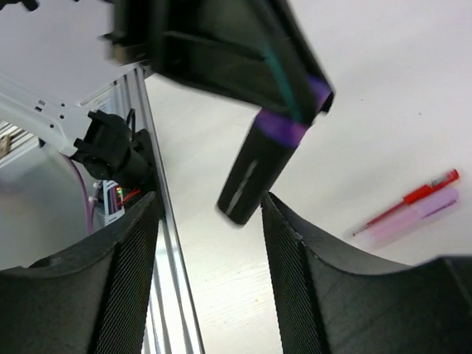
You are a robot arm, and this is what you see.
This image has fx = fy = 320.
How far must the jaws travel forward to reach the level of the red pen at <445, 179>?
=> 131 mm forward.
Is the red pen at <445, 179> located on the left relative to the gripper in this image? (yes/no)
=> no
